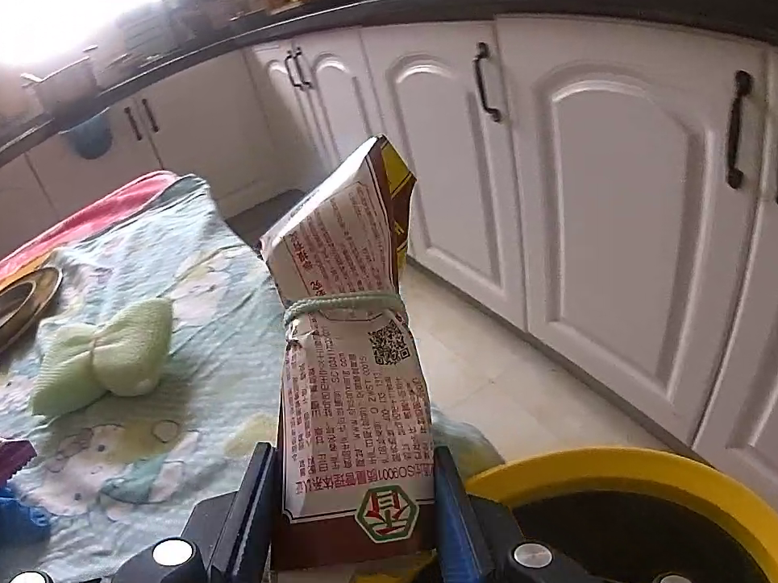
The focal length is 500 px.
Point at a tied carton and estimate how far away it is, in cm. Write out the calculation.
Location: (349, 373)
Edge pixels: (284, 355), (417, 349)
Size in pixels = √((417 - 284)² + (355 - 349)²) = 133 px
Physical size ≈ 3.3 cm
Depth = focal length × physical size / size in pixels = 500 × 3.3 / 133 = 12.4 cm
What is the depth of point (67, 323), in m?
0.45
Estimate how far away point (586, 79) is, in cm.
49.9
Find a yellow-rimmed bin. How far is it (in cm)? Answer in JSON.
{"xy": [746, 501], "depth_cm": 19.8}
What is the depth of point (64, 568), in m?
0.22
